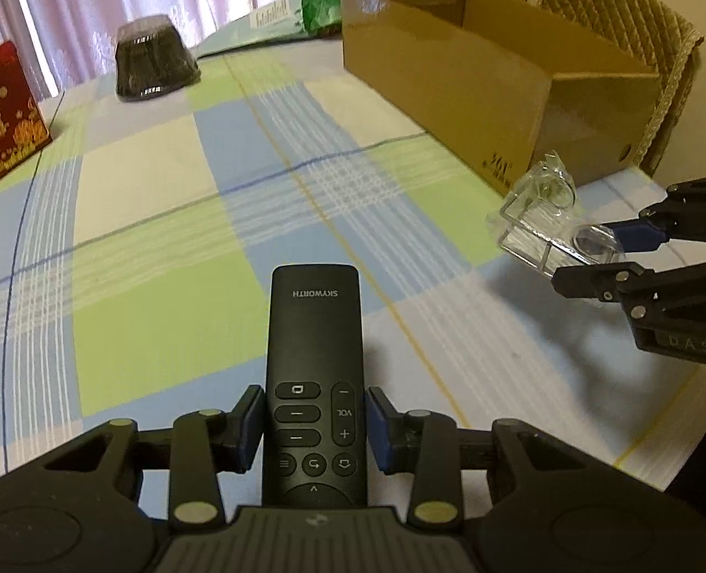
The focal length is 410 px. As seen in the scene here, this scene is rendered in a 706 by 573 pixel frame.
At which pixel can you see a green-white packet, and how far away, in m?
(293, 17), 0.558 m

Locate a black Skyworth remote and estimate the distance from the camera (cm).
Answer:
(314,351), 15.7 cm

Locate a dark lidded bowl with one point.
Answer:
(156, 57)

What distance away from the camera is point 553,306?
0.904ft

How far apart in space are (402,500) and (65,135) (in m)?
0.58

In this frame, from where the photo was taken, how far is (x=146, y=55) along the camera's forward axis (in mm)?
440

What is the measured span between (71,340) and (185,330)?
0.09m

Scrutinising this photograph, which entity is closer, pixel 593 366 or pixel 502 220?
pixel 502 220

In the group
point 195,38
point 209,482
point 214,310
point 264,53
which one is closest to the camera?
point 209,482

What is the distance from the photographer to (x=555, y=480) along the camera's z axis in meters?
0.06

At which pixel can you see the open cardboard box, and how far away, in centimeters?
(491, 82), 29.3 centimeters

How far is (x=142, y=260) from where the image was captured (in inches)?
11.68

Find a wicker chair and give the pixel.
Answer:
(656, 55)

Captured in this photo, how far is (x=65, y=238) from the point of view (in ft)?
1.02

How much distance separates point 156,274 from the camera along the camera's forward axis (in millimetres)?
287

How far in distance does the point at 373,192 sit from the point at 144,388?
0.24m

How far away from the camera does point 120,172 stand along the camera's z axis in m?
0.37

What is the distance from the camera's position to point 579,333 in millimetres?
261

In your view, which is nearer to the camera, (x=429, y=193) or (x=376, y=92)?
(x=429, y=193)

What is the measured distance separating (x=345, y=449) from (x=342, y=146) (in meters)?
0.32

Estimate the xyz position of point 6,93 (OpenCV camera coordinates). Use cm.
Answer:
(-41.4, -24.4, 32.2)

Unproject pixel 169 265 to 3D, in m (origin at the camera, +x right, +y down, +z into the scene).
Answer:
(-0.141, -0.017, 0.293)
